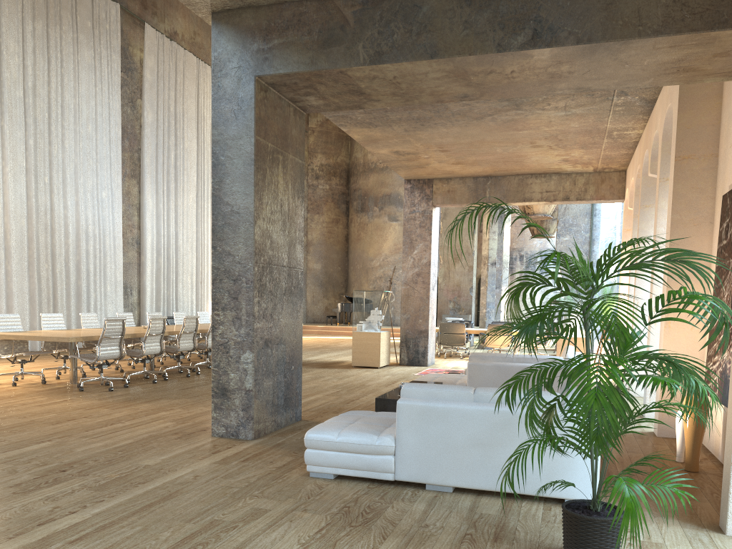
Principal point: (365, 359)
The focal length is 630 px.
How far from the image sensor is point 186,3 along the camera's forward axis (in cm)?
545

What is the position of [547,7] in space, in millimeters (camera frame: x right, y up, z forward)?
(1377, 2674, 4773)

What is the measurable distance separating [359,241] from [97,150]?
45.9ft

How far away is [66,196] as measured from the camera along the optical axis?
47.6 feet

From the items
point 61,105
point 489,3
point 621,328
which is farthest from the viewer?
point 61,105

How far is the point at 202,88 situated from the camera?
19.5 m

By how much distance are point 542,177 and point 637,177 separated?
2530 millimetres

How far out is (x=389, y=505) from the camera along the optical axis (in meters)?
4.04

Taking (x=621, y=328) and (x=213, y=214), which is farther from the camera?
(x=213, y=214)

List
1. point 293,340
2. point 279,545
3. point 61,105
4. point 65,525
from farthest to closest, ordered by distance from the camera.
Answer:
point 61,105, point 293,340, point 65,525, point 279,545

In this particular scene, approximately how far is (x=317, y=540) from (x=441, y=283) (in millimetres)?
17040

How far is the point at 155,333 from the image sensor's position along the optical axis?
973 cm

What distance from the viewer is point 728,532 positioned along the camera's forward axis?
3.62 m

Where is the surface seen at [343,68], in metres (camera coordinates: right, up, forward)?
(-0.19, 2.46, 5.30)

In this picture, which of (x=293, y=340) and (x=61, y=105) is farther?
(x=61, y=105)

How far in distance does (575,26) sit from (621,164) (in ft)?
23.6

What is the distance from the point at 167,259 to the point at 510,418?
1602cm

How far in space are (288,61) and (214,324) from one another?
7.90 feet

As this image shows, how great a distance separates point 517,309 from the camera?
3.30 metres

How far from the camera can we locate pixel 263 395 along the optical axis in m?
5.98

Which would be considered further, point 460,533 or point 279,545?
point 460,533

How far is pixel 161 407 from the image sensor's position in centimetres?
752

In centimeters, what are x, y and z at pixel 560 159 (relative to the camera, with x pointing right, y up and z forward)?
(336, 347, 1087)
